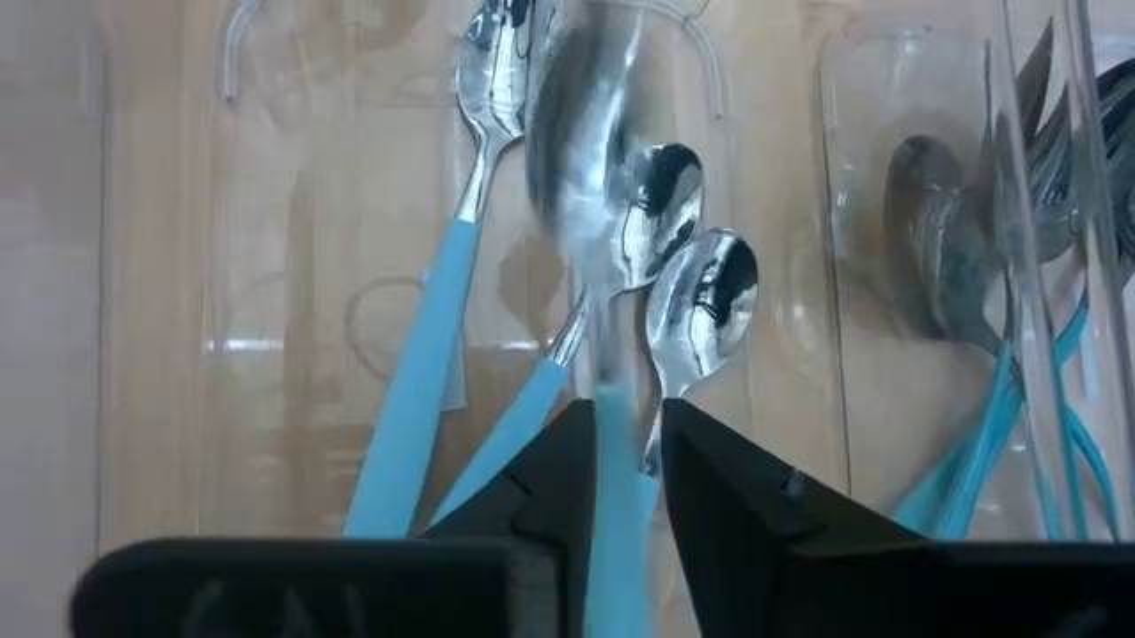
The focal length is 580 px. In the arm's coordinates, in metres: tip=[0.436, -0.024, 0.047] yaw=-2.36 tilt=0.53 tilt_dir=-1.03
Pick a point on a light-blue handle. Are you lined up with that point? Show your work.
Light-blue handle: pixel (396, 463)
Spot straight below the gripper: (586, 416)
Offset right in the picture ≈ -0.049 m
Offset up in the picture ≈ -0.012 m
Picture right, in the arm's axes = (cos(yaw), sin(yaw)) = (cos(-2.36), sin(-2.36)) = (-0.710, -0.704)
Picture up, in the arm's axes = (-sin(yaw), cos(yaw)) = (0.704, -0.710)
Move = offset right × picture right + offset up × picture up = -0.049 × (-0.710, -0.704) + (-0.012) × (0.704, -0.710) = (0.026, 0.043) m
Target = tip + move = (0.436, -0.024) + (0.026, 0.043) = (0.462, 0.019) m
Length of the move = √(0.026² + 0.043²) = 0.050 m
Lined up (within 0.02 m)? 0.050 ≥ 0.02, so no
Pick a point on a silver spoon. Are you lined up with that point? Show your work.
Silver spoon: pixel (499, 38)
Spot straight below the gripper: (586, 416)
Offset right in the picture ≈ -0.027 m
Offset up in the picture ≈ 0.100 m
Picture right, in the arm's axes = (cos(yaw), sin(yaw)) = (cos(-2.36), sin(-2.36)) = (-0.710, -0.704)
Picture up, in the arm's axes = (-sin(yaw), cos(yaw)) = (0.704, -0.710)
Move = offset right × picture right + offset up × picture up = -0.027 × (-0.710, -0.704) + 0.100 × (0.704, -0.710) = (0.090, -0.052) m
Target = tip + move = (0.436, -0.024) + (0.090, -0.052) = (0.526, -0.076) m
Length of the move = √(0.090² + (-0.052)²) = 0.104 m
Lined up (within 0.02 m)? 0.104 ≥ 0.02, so no
